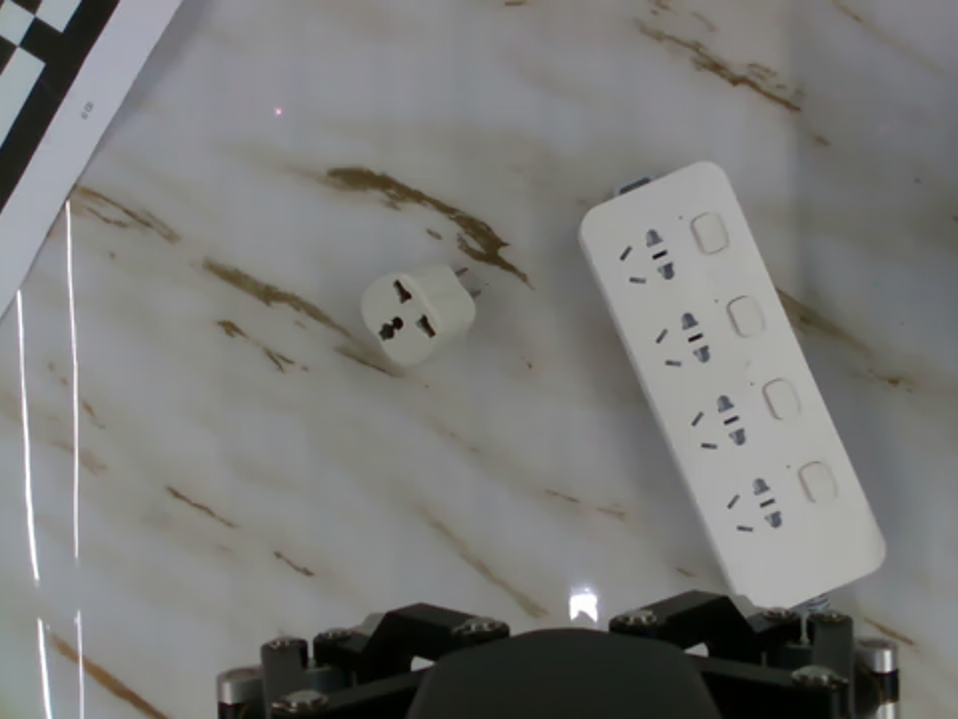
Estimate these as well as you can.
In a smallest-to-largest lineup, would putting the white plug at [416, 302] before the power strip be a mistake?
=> No
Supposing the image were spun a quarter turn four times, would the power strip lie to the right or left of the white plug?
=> Right
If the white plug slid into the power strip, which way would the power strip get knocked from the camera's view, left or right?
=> Right
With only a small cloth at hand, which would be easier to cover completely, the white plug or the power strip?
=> The white plug
